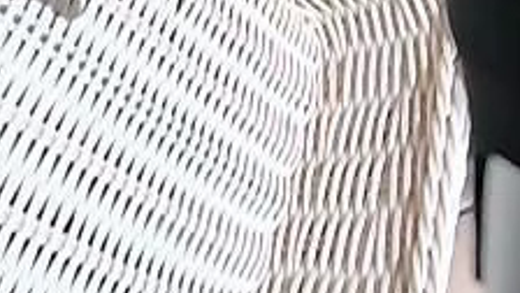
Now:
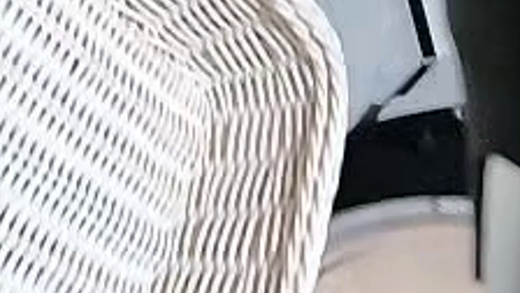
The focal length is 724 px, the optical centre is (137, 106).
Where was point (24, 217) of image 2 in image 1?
[149, 166]
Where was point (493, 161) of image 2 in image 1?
on the gripper
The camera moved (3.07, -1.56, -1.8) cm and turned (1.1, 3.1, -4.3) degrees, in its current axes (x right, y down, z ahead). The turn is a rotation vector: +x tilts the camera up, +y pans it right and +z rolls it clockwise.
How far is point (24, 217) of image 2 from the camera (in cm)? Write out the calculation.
Same point in image 1: (149, 166)
Lens distortion: small
Without the rotation = (149, 166) rotated by (-1.1, -3.1, 4.3) degrees = (105, 179)
Disparity in x = 105 − 24 = 81 px
Pixels from centre = 105 − 137 = -32 px
Depth = (focal length × move right − pixels from centre × move ahead) ÷ disparity = (724 × 3.07 − (-32) × (-1.8)) ÷ 81 = (2222.68 − 57.6) ÷ 81 = 2165.08 ÷ 81 = 26.7 cm
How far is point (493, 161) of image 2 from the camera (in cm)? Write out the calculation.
Same point in image 1: it moves with the camera, so can't triangulate
Depth by eye ≈ 7.0 cm
